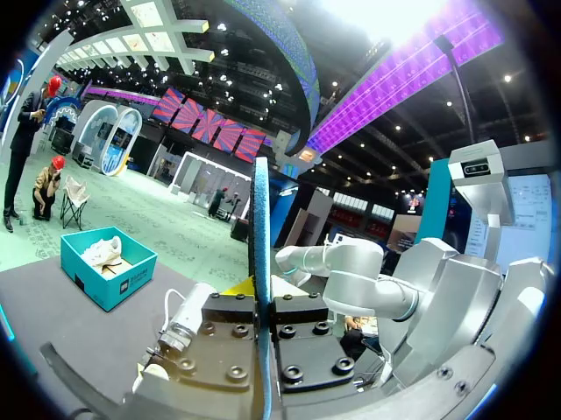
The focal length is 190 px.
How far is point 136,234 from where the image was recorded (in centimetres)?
261.3

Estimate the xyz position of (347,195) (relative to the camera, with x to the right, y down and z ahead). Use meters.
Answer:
(2.992, -0.554, 7.022)

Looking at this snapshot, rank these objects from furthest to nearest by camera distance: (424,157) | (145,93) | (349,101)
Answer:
(145,93), (424,157), (349,101)

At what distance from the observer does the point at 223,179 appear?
7057 millimetres

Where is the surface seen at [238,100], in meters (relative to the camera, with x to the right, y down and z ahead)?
(-1.303, -4.187, 6.151)

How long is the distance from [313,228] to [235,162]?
3914 mm

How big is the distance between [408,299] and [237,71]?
21.359 feet

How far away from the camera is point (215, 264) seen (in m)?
3.196

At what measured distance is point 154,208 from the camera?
4.389m

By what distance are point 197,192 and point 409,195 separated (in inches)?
340.13

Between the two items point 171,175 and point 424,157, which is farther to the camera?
point 171,175

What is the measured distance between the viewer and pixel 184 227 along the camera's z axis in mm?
4298

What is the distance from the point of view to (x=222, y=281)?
8.845 feet

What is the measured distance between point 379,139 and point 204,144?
6559 millimetres

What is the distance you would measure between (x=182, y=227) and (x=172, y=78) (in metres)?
6.032

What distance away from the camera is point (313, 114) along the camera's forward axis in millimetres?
4647

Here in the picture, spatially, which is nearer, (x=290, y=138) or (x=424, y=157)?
(x=424, y=157)

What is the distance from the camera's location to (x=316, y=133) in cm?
570.8

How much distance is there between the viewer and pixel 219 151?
697.6 cm

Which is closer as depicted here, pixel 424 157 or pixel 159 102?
pixel 424 157

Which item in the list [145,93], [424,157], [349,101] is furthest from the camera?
[145,93]

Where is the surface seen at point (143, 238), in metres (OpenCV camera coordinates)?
(-2.244, 0.505, 2.622)

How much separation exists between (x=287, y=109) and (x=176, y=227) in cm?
512.1
